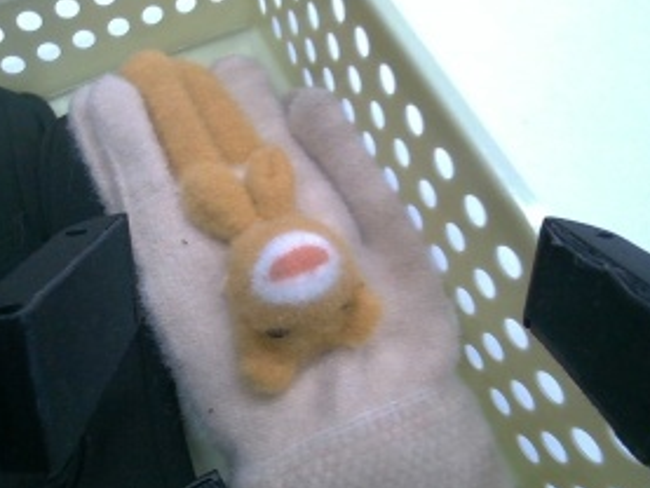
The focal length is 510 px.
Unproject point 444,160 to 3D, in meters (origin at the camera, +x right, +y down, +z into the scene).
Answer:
(0.031, -0.022, 0.135)

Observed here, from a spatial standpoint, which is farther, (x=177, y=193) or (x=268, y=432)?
(x=177, y=193)

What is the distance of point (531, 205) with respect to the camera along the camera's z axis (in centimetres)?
11.6

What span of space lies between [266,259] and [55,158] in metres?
0.095

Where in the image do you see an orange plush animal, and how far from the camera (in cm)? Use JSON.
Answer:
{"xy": [278, 259], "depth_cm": 12.8}

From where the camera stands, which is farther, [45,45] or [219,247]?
[45,45]

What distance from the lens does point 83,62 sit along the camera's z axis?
0.682 ft

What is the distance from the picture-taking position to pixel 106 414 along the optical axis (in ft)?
0.476

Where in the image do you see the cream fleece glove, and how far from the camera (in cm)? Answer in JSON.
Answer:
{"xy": [339, 416], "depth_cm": 13.2}

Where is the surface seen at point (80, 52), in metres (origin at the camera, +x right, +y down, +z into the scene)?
(-0.100, -0.078, 0.205)

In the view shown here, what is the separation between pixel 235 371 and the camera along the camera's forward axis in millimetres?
138

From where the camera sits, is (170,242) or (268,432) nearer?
(268,432)

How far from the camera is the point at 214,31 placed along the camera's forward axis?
0.729ft

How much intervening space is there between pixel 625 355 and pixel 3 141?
0.191 metres

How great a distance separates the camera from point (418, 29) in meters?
0.239

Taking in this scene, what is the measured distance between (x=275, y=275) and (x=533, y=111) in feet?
0.510

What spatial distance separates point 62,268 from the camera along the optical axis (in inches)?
3.06

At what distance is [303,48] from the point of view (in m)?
0.191

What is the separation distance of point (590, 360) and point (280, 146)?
0.392 ft
